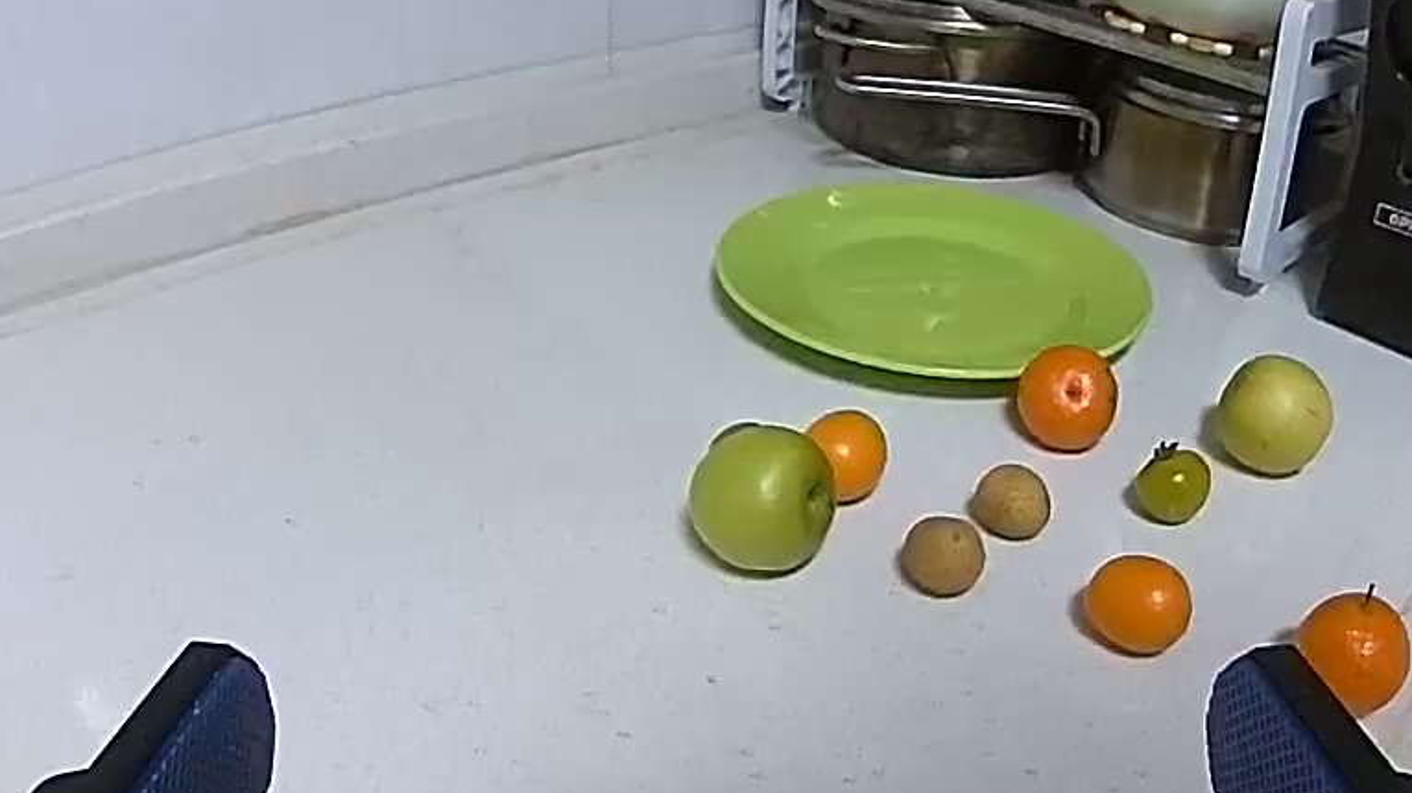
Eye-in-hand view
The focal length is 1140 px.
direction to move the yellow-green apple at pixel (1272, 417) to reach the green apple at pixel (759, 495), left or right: left
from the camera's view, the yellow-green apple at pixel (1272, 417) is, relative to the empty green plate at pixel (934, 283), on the right.
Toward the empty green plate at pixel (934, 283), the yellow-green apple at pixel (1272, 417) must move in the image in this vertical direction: up.
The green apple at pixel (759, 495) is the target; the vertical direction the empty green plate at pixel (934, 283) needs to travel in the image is down.
